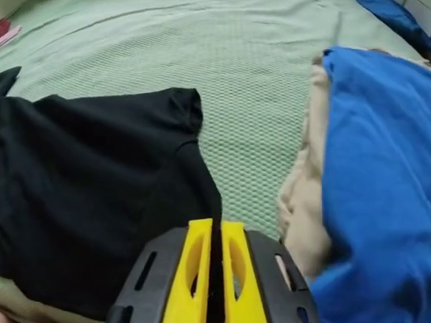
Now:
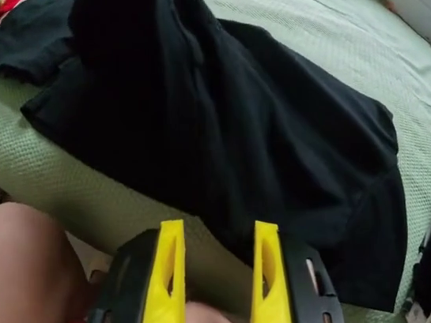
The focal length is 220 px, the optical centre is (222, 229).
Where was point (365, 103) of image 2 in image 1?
[152, 100]
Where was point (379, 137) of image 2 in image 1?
[159, 128]
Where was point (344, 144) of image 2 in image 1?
[124, 165]
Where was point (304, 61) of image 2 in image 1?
[88, 102]
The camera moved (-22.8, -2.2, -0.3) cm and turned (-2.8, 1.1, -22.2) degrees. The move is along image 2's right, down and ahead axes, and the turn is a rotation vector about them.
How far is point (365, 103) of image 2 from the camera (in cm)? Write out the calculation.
In image 1: (152, 100)
Lens distortion: too large to triangulate
Depth ≈ 24.9 cm
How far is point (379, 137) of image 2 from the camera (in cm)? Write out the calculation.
In image 1: (159, 128)
Lens distortion: too large to triangulate
Depth ≈ 22.9 cm
